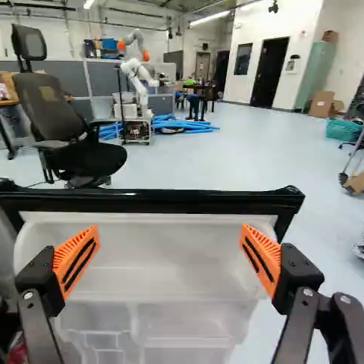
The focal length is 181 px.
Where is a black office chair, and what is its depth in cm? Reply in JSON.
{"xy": [54, 105], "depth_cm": 125.4}
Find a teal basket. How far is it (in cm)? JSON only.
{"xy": [343, 129], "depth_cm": 313.5}
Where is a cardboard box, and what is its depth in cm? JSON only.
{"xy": [320, 104], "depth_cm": 504.7}
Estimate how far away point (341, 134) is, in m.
3.195
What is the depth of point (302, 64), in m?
5.281
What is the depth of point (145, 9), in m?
6.844
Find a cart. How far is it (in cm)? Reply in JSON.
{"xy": [137, 130], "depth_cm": 295.2}
